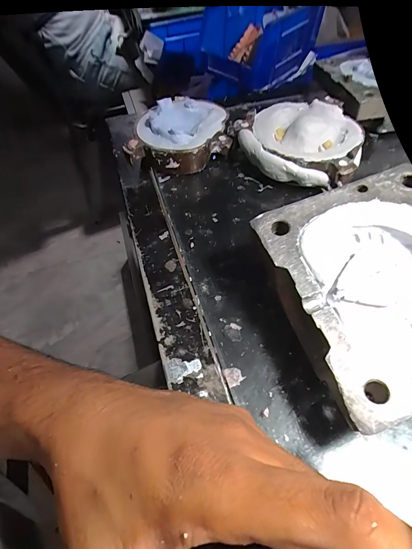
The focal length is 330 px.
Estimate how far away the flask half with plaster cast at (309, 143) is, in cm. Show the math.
Endpoints: (237, 139), (365, 139)
Physical size ≈ 11.9 cm
Size in pixels = 365 - 237 = 128 px
Depth = focal length × physical size / size in pixels = 330 × 11.9 / 128 = 30.7 cm
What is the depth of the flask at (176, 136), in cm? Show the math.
Endpoints: (135, 127), (224, 127)
Physical size ≈ 8.7 cm
Size in pixels = 224 - 135 = 89 px
Depth = focal length × physical size / size in pixels = 330 × 8.7 / 89 = 32.3 cm
